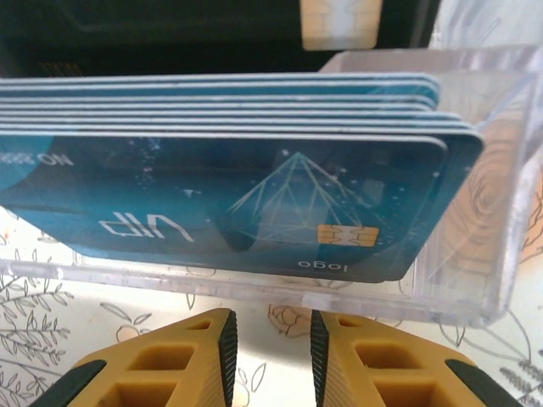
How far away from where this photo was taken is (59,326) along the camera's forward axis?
113 millimetres

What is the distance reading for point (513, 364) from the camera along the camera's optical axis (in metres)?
0.087

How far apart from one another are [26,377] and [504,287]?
0.514 ft

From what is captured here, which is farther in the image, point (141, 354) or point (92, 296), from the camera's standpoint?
point (92, 296)

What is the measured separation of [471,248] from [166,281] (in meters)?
0.087

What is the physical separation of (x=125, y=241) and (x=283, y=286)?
45 millimetres

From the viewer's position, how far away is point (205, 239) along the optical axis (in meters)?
0.071

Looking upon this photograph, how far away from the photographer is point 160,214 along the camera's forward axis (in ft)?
0.209

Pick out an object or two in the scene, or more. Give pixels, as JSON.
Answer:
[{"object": "clear box", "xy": [475, 220]}]

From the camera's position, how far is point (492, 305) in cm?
8.7

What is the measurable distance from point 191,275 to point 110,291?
2.9 cm

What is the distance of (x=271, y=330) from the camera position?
0.326ft

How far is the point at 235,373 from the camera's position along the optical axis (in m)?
0.103

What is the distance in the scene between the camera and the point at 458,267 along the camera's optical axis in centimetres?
8.7

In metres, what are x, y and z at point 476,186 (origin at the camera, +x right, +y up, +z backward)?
(0.050, 0.004, -0.082)

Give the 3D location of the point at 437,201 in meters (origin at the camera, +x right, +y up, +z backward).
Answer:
(0.024, 0.000, -0.049)
